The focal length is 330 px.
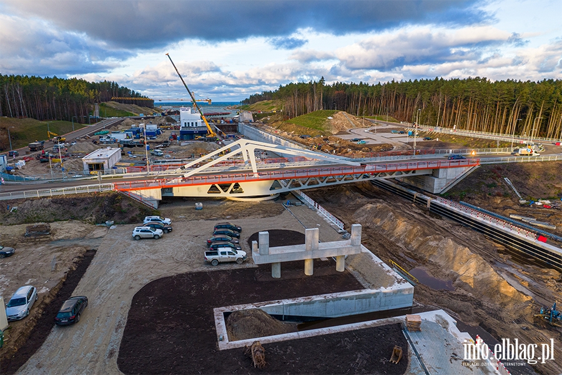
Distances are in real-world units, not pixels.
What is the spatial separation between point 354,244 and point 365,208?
22327 millimetres

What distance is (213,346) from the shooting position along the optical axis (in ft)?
65.1

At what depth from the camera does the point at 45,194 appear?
4109 centimetres

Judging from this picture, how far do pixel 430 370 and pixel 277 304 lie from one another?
34.1 ft

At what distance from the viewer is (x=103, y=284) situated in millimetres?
26703

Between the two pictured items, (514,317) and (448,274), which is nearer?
(514,317)

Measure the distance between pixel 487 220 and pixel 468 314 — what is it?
20.5m

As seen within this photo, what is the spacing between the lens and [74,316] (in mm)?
21625

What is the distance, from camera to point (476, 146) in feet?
262

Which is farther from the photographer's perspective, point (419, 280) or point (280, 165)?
point (280, 165)

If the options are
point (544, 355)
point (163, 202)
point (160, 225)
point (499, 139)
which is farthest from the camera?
point (499, 139)

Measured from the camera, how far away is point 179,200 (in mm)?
49781

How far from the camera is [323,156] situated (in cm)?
4953

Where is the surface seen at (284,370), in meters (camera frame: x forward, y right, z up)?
(18.20, 0.19, -10.07)

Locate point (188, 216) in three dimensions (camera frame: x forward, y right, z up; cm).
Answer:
(4281, -1194, -376)

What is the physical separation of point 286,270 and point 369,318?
7.95 meters

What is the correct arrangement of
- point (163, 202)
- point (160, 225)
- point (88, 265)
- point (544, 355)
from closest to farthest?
point (544, 355) < point (88, 265) < point (160, 225) < point (163, 202)

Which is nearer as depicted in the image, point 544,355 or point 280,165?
point 544,355

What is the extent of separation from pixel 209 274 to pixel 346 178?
104 ft

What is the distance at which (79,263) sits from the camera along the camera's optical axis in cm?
2981

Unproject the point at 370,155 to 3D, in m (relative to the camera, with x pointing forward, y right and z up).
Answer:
(77.62, 21.06, 7.56)

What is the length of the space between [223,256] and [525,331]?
80.3 feet

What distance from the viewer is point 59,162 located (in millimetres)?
68375
